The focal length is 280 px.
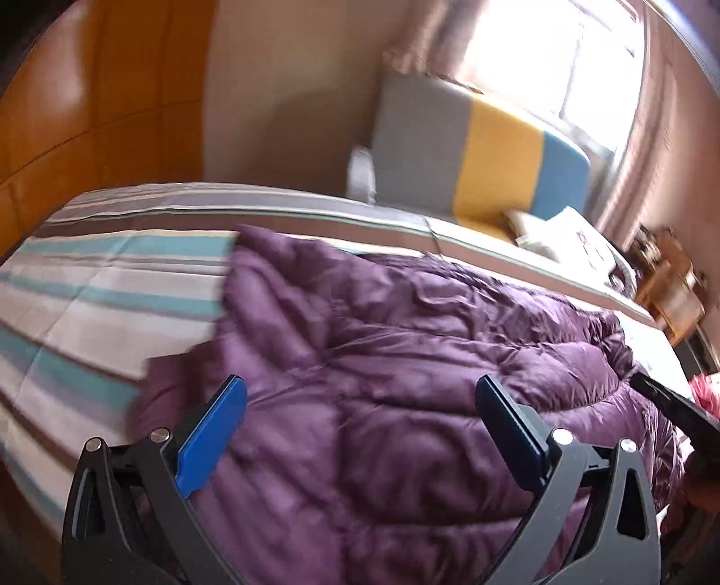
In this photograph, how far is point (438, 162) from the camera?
0.975 m

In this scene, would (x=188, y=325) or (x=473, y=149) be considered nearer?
(x=188, y=325)

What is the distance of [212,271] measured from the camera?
278 millimetres

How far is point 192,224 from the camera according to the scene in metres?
0.334

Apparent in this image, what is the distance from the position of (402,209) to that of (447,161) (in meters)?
0.280

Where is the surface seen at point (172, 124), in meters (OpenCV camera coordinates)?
(-0.903, -0.845, 0.917)

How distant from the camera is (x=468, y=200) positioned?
3.433ft

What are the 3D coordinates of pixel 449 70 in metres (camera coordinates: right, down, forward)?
(0.392, -0.985, 0.850)

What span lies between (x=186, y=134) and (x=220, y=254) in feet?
4.428

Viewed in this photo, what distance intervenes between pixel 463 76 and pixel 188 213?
1.271 m

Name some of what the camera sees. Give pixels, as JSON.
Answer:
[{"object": "striped bed", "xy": [99, 288]}, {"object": "puffy purple quilted jacket", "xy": [404, 360]}]

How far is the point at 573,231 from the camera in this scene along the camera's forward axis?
767 millimetres

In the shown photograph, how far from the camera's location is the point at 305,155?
4.254ft

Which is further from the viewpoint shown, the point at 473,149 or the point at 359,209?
the point at 473,149

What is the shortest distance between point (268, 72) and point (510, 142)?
3.957ft

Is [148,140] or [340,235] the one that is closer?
[340,235]

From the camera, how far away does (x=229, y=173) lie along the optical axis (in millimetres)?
1366

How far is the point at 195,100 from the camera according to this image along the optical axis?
100.6 cm
